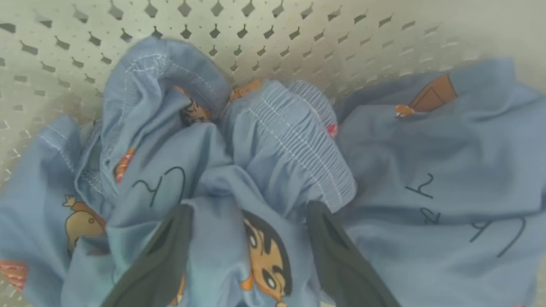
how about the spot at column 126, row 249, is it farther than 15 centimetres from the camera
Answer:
no
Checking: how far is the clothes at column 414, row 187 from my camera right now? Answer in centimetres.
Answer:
approx. 12.2 centimetres
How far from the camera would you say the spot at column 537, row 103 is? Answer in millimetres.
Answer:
approx. 110 millimetres
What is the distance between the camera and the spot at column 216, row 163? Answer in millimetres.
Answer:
approx. 107 millimetres
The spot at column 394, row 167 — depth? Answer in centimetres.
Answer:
approx. 13.3 centimetres
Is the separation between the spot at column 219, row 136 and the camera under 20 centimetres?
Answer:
yes
